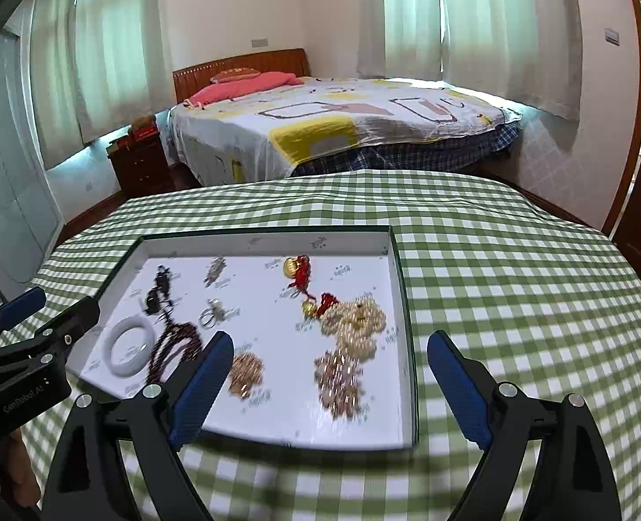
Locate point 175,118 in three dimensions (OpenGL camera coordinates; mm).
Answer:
(-1097, 1058, -1609)

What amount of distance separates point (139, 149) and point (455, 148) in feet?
6.874

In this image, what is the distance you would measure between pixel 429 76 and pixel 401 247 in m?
1.697

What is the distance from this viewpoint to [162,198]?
0.554 meters

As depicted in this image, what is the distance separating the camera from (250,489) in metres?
0.129

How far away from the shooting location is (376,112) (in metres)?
0.682

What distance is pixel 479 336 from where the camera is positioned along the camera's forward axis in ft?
0.663

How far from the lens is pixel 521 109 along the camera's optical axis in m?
1.033

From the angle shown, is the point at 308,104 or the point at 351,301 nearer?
the point at 351,301

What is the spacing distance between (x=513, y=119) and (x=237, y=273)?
1.560 m

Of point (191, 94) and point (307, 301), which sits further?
point (191, 94)

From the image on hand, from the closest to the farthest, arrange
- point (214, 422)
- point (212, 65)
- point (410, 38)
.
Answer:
point (214, 422) → point (410, 38) → point (212, 65)

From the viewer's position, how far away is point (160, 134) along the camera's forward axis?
184.4 centimetres

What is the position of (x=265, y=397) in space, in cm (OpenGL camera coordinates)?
(-4.2, -10.3, -18.2)

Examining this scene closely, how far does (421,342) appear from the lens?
0.208m

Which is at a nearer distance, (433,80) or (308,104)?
(308,104)

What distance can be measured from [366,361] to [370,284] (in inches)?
3.25

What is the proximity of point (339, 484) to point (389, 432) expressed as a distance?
0.051m

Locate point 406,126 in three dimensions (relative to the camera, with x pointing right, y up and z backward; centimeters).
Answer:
(24.6, 39.2, -69.2)

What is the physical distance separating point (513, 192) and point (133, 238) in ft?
2.344

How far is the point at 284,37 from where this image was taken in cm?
208.2

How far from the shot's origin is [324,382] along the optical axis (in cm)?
18.0

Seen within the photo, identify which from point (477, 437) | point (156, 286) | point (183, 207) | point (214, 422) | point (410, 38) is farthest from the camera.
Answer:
point (410, 38)
